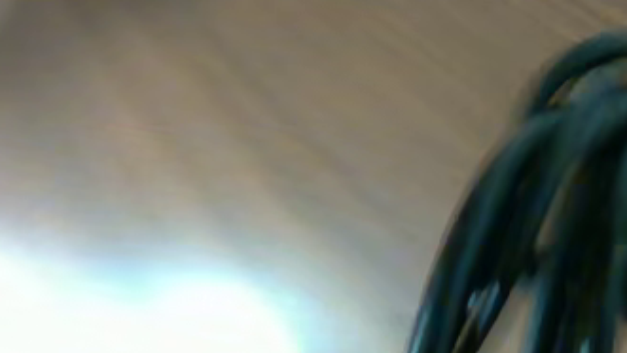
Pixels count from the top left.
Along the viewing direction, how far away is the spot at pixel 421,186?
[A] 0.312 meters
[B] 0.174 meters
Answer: A
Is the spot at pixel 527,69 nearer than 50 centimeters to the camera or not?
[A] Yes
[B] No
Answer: A
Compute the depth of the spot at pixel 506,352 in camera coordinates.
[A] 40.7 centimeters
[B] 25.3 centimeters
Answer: B
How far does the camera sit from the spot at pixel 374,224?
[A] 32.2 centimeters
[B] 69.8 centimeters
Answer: A
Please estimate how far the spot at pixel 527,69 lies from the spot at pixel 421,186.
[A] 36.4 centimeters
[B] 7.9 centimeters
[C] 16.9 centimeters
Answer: B
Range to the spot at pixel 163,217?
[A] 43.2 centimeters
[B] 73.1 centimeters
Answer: A
